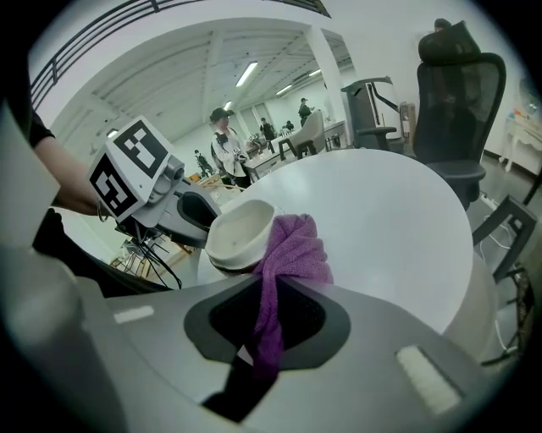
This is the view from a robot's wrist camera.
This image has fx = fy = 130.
(1) Estimate how far from the lens the fuzzy purple cloth at pixel x=291, y=246 is. Give it in millimeters.
Solution: ~109 millimetres.
(2) What's the camera depth reading for point x=312, y=284? Give it in millimeters.
Solution: ~82 millimetres.
(3) Report the depth value at point x=157, y=199. Give it in millimeters.
Solution: ~117 millimetres.
(4) Of point x=176, y=161 and point x=362, y=216, which sits deeper in the scene?
Solution: Point x=362, y=216.
